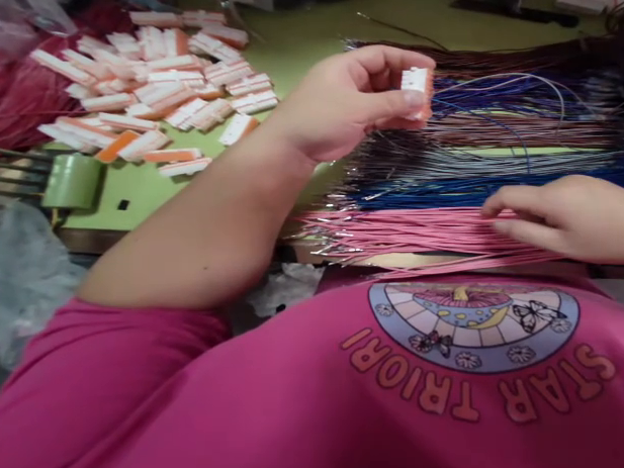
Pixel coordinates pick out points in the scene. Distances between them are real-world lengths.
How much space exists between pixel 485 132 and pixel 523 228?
0.522 feet

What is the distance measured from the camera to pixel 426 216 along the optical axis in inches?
10.92

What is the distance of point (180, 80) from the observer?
0.340 m

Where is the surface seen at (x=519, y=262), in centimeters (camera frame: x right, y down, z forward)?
(18.5, 3.8, 25.5)

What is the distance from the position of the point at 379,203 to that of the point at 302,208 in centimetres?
7.3

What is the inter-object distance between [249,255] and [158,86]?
239mm

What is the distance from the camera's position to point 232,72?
1.101 ft

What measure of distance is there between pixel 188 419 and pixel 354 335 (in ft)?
0.293

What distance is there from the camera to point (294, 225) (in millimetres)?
317

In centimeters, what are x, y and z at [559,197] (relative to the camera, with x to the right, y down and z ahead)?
(14.7, -2.7, 15.7)

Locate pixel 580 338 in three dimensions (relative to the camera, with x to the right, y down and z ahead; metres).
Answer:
(0.143, 0.078, 0.149)

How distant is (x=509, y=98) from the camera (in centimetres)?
26.7

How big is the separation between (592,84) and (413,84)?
8.38 inches

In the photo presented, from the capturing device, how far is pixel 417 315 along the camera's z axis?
195 mm

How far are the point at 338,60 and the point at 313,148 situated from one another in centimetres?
7.8

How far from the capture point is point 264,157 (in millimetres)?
222

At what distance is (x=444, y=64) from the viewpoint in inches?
11.39

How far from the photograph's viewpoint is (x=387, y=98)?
0.190 metres
